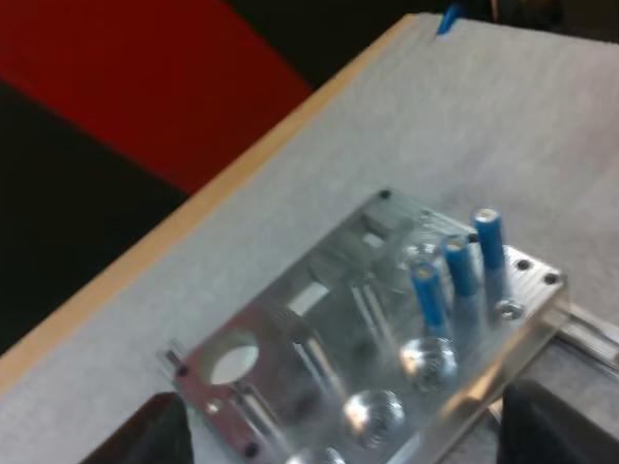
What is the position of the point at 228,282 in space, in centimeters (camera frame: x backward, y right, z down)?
(-61.5, -7.9, 5.0)

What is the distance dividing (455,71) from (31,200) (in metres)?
0.631

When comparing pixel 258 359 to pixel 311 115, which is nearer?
pixel 258 359

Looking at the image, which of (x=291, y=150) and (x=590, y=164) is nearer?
(x=590, y=164)

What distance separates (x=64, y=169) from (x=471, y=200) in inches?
25.21

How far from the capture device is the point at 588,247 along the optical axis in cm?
50.6

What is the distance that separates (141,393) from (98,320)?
0.117 meters

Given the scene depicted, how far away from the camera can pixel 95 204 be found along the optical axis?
101.2 cm

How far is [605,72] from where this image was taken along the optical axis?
64.2cm

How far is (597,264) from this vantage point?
1.617ft

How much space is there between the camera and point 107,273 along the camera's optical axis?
2.251 ft

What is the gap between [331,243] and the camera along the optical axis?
522 mm

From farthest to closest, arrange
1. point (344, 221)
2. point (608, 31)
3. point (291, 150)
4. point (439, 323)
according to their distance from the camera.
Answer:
point (608, 31)
point (291, 150)
point (344, 221)
point (439, 323)

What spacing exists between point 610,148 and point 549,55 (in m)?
0.171

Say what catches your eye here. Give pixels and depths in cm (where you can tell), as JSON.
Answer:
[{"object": "fixture", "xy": [315, 320]}, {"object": "cylinders", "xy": [459, 268], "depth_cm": 42.2}]

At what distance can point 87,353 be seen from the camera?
61.0 cm

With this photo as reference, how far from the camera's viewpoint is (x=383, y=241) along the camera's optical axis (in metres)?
0.505

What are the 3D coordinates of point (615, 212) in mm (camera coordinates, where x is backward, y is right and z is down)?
(-520, 252, -16)
